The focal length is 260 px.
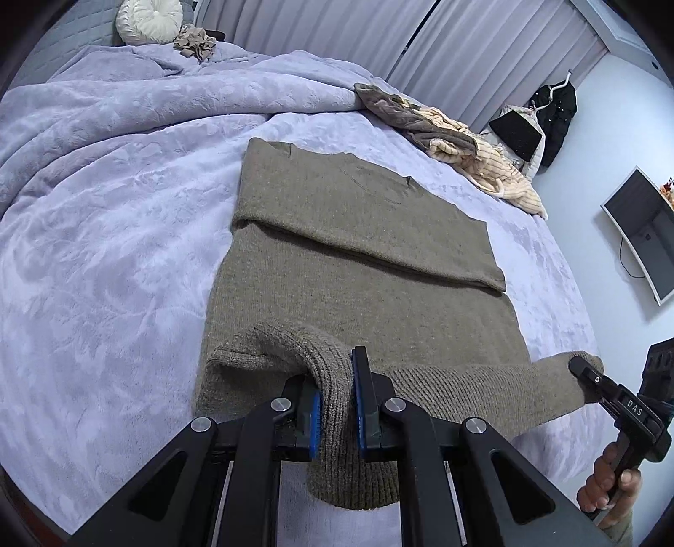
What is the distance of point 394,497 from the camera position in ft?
0.256

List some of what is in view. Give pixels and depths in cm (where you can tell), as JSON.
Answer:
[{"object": "bed", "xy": [105, 219]}, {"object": "olive-brown sweater", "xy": [362, 261], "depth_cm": 28.7}]

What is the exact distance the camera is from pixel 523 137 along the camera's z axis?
4.231 feet

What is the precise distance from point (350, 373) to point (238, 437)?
49mm

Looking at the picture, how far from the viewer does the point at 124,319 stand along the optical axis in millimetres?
151

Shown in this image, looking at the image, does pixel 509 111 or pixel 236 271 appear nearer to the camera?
pixel 236 271

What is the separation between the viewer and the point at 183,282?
191 mm

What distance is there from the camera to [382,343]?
0.233 meters

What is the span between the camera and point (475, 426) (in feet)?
0.213

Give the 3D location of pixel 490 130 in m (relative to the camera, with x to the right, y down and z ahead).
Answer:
(1.154, -1.190, 1.456)

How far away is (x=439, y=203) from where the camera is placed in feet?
1.465

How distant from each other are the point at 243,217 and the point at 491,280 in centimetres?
35.3

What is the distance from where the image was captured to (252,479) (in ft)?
0.157

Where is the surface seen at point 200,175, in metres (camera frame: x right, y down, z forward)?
(-0.170, -0.138, 0.266)

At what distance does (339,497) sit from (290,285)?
0.182 meters

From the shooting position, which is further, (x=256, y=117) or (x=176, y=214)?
(x=256, y=117)

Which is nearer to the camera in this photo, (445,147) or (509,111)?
(445,147)

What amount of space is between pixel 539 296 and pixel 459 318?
327 mm
